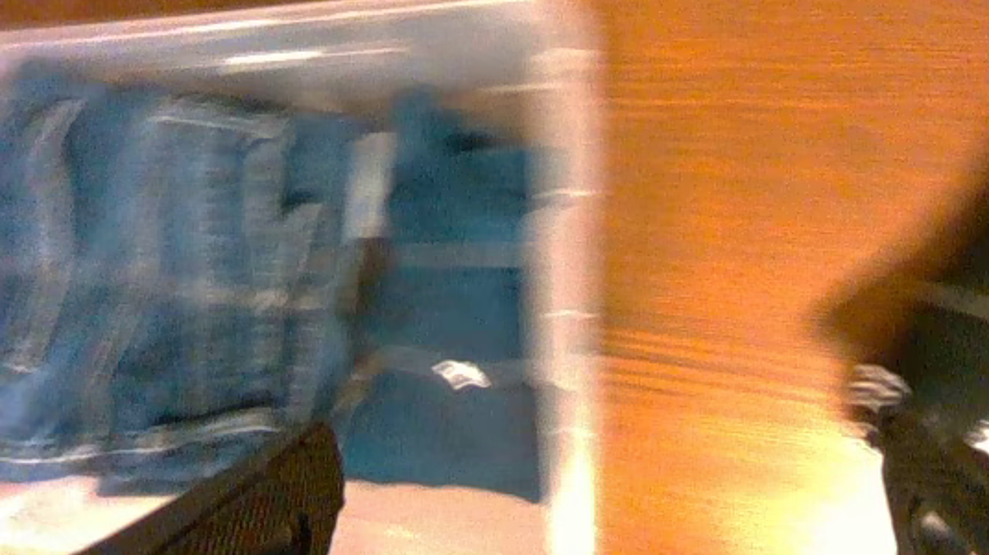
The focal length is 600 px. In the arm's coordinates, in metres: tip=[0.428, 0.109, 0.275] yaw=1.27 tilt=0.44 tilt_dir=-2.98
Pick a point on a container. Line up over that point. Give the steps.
Container: pixel (489, 41)
Spot straight below the gripper: (679, 271)
Gap right in the image ≈ -0.090 m
Gap up in the image ≈ 0.122 m
Image right, in the arm's axes = (cos(yaw), sin(yaw)) = (cos(1.27), sin(1.27)) = (0.296, 0.955)
Image up, in the arm's axes = (-sin(yaw), cos(yaw)) = (-0.955, 0.296)
Move = gap right × image right + gap up × image up = -0.090 × (0.296, 0.955) + 0.122 × (-0.955, 0.296) = (-0.143, -0.050) m
Target = tip + move = (0.428, 0.109) + (-0.143, -0.050) = (0.285, 0.059) m
Length of the move = √((-0.143)² + (-0.050)²) = 0.151 m
Already lined up (within 0.02 m)? 0.151 ≥ 0.02, so no
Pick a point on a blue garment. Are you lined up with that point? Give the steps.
Blue garment: pixel (174, 347)
Spot straight below the gripper: (679, 271)
Gap right in the image ≈ -0.270 m
Gap up in the image ≈ -0.040 m
Image right, in the arm's axes = (cos(yaw), sin(yaw)) = (cos(1.27), sin(1.27)) = (0.296, 0.955)
Image up, in the arm's axes = (-sin(yaw), cos(yaw)) = (-0.955, 0.296)
Move = gap right × image right + gap up × image up = -0.270 × (0.296, 0.955) + (-0.040) × (-0.955, 0.296) = (-0.042, -0.270) m
Target = tip + move = (0.428, 0.109) + (-0.042, -0.270) = (0.386, -0.161) m
Length of the move = √((-0.042)² + (-0.270)²) = 0.273 m
Lined up (within 0.02 m)? 0.273 ≥ 0.02, so no
